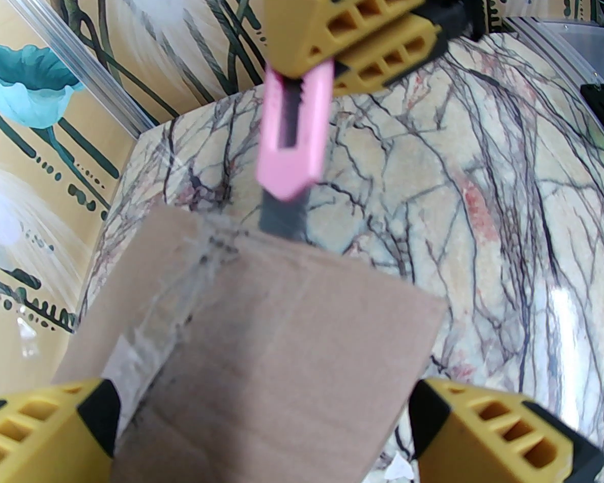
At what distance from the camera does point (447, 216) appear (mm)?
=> approximately 277 mm
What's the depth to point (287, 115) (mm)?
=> approximately 118 mm
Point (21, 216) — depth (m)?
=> approximately 0.344 m
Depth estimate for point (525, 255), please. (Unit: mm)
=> approximately 231 mm
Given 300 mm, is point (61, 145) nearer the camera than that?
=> no
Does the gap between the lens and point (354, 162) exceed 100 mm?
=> yes
